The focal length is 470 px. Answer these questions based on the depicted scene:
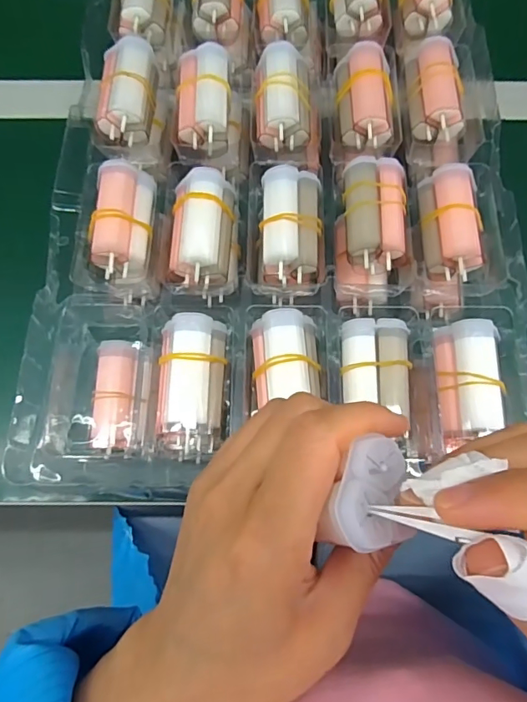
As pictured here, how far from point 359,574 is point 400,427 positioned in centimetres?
5.4

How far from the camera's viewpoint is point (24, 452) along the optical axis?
27.3cm

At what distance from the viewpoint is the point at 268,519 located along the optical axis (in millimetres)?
145

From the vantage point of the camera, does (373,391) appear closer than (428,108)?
Yes

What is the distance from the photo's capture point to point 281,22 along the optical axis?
1.085 feet

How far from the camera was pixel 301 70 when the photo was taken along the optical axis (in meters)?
0.31

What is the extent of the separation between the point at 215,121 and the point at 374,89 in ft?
0.34

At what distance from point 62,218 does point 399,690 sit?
0.29 metres

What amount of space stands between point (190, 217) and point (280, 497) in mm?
183

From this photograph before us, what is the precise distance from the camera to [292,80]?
0.30 meters

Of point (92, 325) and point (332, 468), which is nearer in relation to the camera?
point (332, 468)

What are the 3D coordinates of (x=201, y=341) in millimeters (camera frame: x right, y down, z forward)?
(-34, -5, 256)

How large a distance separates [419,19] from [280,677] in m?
0.40

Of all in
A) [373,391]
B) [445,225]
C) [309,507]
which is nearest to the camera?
[309,507]

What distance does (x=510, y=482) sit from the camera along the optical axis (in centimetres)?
12.5

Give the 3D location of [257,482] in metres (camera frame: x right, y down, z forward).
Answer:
(-0.002, 0.044, 0.156)

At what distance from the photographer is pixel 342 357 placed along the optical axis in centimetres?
26.2

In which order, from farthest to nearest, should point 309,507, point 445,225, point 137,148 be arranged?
point 137,148
point 445,225
point 309,507

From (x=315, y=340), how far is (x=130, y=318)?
0.11 metres

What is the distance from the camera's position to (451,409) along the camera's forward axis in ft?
0.83

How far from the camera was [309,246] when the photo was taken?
10.71 inches

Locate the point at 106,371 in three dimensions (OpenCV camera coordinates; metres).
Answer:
(-0.095, 0.012, 0.286)

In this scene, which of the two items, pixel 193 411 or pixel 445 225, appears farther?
pixel 445 225
